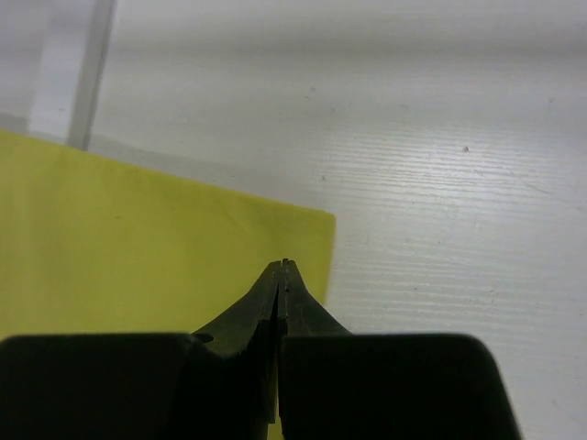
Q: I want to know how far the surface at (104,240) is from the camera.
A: 0.213 metres.
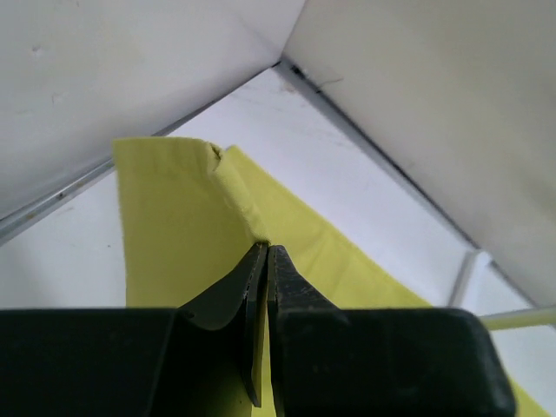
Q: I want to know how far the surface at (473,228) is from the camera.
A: 0.698 metres.
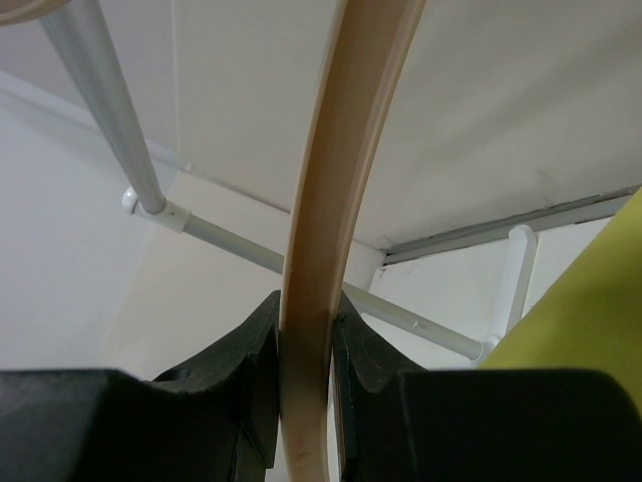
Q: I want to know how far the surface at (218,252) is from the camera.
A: 0.985 metres.
